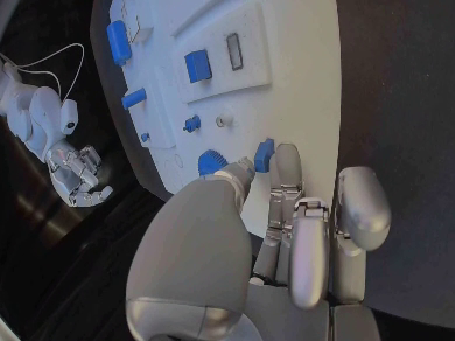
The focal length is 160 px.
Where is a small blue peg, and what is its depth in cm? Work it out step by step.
Location: (264, 155)
Endpoints: (258, 172), (269, 137)
Size in the image = √((269 - 258)² + (172 - 137)²) = 37 px
True size ≈ 3.0 cm
Depth = focal length × true size / size in the image = 160 × 3.0 / 37 = 13.0 cm
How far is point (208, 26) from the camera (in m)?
0.11
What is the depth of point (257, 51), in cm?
10.0
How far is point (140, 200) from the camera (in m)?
1.14
